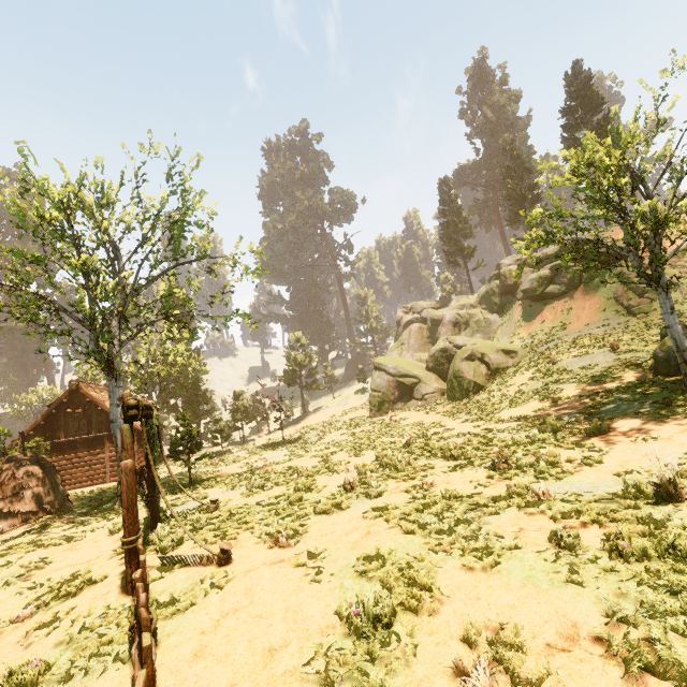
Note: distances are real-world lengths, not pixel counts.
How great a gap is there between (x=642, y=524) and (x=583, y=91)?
135 feet

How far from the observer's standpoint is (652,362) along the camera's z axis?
15047 mm

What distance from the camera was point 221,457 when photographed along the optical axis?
30188 mm

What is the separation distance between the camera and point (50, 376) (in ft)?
213

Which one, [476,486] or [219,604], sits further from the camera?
[476,486]

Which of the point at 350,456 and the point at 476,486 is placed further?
the point at 350,456

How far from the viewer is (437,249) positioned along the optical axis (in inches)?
3034

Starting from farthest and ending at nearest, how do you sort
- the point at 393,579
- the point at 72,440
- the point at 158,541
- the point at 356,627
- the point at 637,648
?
the point at 72,440, the point at 158,541, the point at 393,579, the point at 356,627, the point at 637,648

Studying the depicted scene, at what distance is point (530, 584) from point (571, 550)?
102 cm

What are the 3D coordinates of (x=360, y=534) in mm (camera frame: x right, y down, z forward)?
(356, 4080, 7355)

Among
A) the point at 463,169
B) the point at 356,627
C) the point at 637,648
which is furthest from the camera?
the point at 463,169

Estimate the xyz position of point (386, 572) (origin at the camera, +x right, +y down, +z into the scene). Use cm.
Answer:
(71, 375, 562)

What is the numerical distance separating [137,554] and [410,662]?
492cm

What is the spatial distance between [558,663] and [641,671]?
2.38 feet

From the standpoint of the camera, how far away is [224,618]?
5.48m

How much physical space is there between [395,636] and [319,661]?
1032 mm

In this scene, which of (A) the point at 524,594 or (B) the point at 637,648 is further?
(A) the point at 524,594

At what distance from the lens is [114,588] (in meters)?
6.82

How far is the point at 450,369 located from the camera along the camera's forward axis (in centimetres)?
2609

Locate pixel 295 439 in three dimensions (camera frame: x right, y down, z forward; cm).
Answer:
(-442, 888, 3175)

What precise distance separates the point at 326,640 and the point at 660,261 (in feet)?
45.0

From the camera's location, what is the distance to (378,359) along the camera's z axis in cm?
3164

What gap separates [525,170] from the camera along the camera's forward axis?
1656 inches
